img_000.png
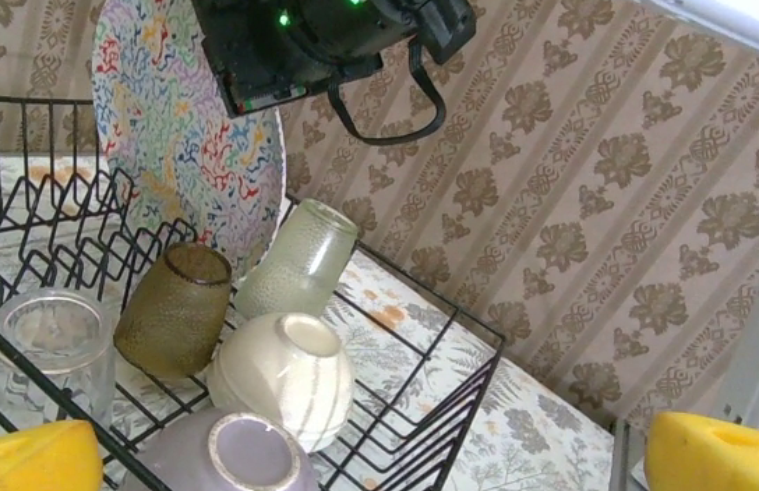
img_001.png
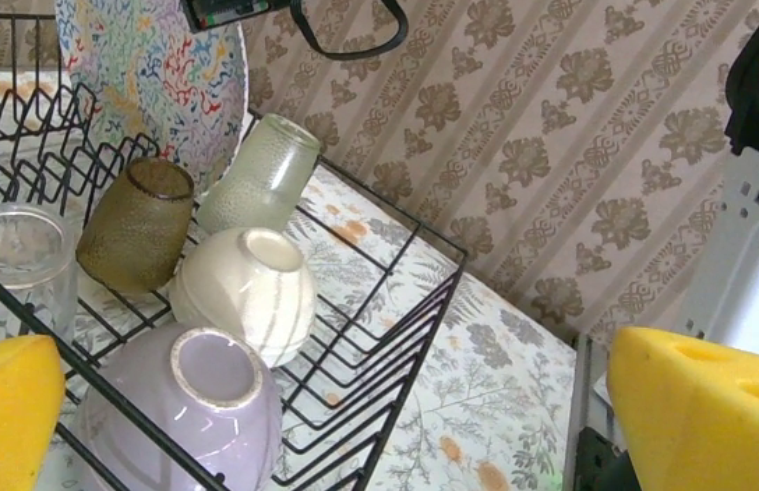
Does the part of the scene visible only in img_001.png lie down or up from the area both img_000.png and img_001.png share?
Down
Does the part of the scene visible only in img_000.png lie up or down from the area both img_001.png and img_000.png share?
Up
